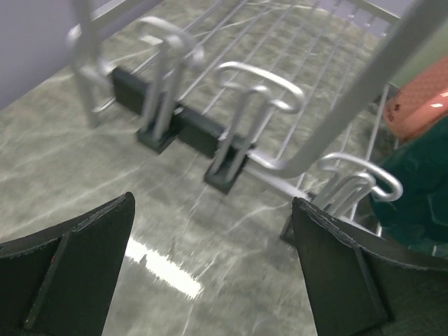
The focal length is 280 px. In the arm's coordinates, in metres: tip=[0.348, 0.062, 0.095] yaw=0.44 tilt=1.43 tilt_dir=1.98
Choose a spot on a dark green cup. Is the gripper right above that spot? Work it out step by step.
Dark green cup: pixel (414, 204)
Where the gripper would land: (194, 243)
Gap right in the picture ≈ 0.148 m
Gap up in the picture ≈ 0.019 m
Picture right, in the arm's axes = (cos(yaw), sin(yaw)) = (cos(0.44), sin(0.44)) = (0.905, 0.426)
Picture up, in the arm's axes = (-sin(yaw), cos(yaw)) = (-0.426, 0.905)
Move = gap right * picture right + gap up * picture up = 0.148 * (0.905, 0.426) + 0.019 * (-0.426, 0.905) = (0.126, 0.080) m
New position = tip + move = (0.348, 0.062) + (0.126, 0.080) = (0.474, 0.142) m
Length of the move = sqrt(0.126^2 + 0.080^2) = 0.149 m
Lined up (within 0.02 m)? 0.149 >= 0.02, so no
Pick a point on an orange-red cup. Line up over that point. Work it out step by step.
Orange-red cup: pixel (421, 108)
Where the gripper would land: (194, 243)
Gap right in the picture ≈ 0.167 m
Gap up in the picture ≈ 0.097 m
Picture right, in the arm's axes = (cos(yaw), sin(yaw)) = (cos(0.44), sin(0.44)) = (0.905, 0.426)
Picture up, in the arm's axes = (-sin(yaw), cos(yaw)) = (-0.426, 0.905)
Move = gap right * picture right + gap up * picture up = 0.167 * (0.905, 0.426) + 0.097 * (-0.426, 0.905) = (0.110, 0.159) m
New position = tip + move = (0.348, 0.062) + (0.110, 0.159) = (0.458, 0.221) m
Length of the move = sqrt(0.110^2 + 0.159^2) = 0.193 m
Lined up to begin with (within 0.02 m)? 0.193 >= 0.02, so no
